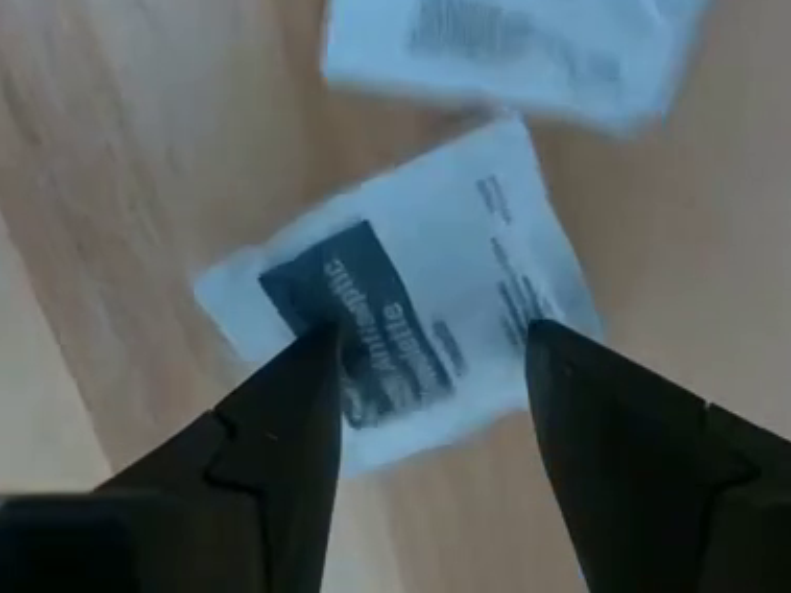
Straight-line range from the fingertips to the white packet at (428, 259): 15 mm.
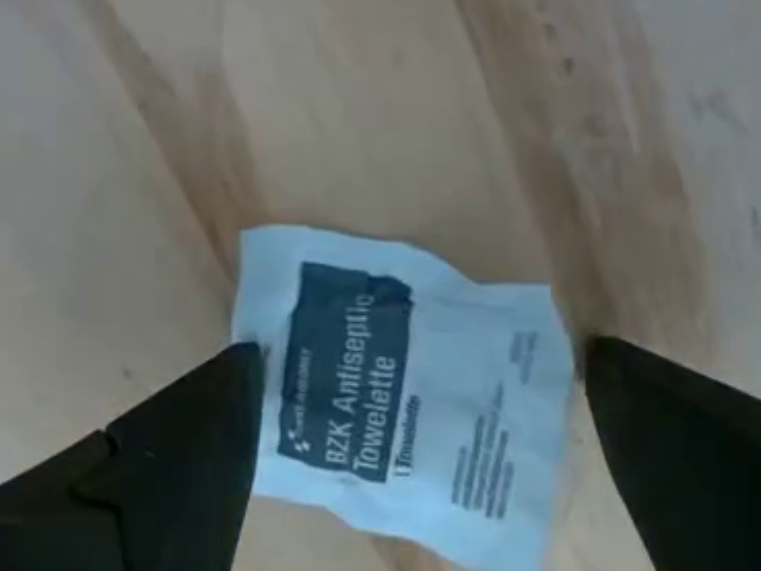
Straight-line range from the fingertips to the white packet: 6 mm.
